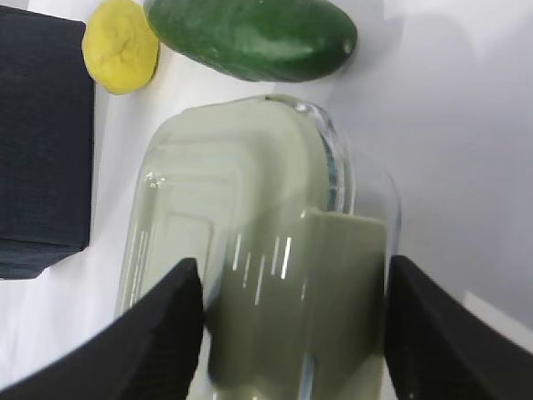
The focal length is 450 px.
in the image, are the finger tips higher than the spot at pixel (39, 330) yes
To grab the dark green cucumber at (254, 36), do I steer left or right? left
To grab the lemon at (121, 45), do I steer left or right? left
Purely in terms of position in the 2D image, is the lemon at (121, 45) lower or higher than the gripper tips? higher
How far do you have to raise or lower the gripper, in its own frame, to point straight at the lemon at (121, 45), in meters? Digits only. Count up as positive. 0.039
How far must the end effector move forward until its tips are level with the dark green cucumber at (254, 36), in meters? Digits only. 0.088
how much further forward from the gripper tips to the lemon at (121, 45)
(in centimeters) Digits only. 21.7
